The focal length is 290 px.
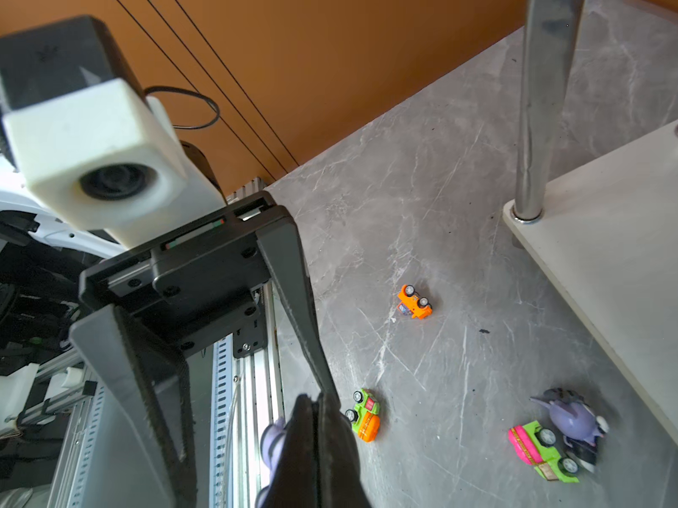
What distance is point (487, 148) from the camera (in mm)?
471

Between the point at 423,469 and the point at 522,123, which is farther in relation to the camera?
the point at 423,469

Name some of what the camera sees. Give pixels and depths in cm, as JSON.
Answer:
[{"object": "orange car", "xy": [414, 301], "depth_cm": 38.8}, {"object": "pink-and-green car", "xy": [543, 449], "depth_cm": 28.8}]

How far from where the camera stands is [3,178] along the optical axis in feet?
0.739

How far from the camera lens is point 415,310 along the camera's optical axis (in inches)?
15.22

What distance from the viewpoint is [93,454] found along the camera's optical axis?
0.549 meters

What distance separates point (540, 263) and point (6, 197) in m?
0.523

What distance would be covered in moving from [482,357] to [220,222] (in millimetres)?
340

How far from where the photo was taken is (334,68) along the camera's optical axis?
55.5cm

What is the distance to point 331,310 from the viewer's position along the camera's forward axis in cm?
46.5

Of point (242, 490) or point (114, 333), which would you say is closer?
point (114, 333)

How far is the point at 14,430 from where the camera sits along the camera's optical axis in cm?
69.7

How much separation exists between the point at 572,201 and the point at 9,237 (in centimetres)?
65.0

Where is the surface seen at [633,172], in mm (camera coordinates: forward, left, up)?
(315, -296, 78)

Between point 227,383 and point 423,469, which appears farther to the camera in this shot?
point 227,383

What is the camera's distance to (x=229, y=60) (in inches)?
19.64

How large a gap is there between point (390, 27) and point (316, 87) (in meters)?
0.166

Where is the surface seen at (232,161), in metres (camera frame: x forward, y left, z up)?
(0.657, 0.257, 0.209)
